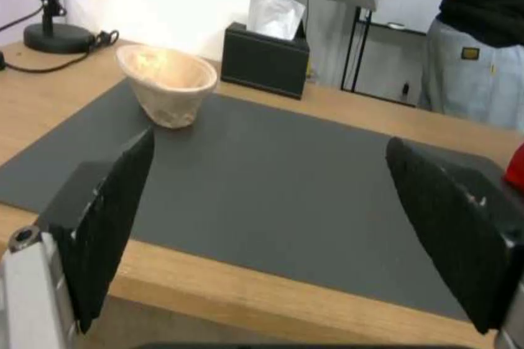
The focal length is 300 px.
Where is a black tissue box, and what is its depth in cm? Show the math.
Position in the image: (260, 61)
Edges: (223, 50), (306, 69)
Size in pixels = √((306 - 223)² + (69 - 50)²) = 85 px
True size ≈ 19.7 cm
Depth = focal length × true size / size in pixels = 300 × 19.7 / 85 = 69.5 cm
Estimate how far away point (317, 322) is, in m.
0.259
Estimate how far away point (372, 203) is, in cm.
40.7
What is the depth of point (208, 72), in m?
0.513
